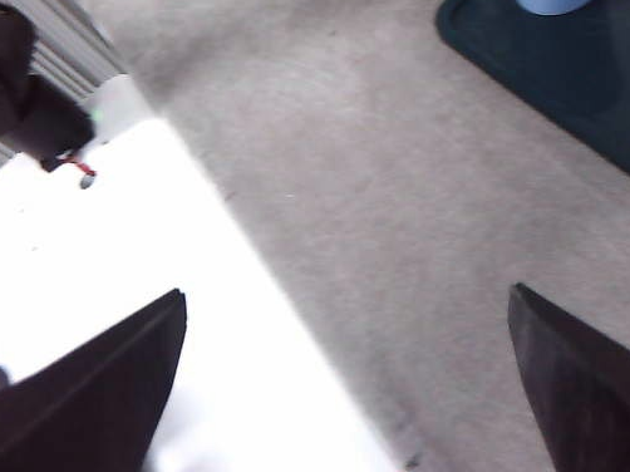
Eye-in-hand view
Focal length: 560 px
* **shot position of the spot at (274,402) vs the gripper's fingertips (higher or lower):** lower
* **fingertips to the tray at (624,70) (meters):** 0.284
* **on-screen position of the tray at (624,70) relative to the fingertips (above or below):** above
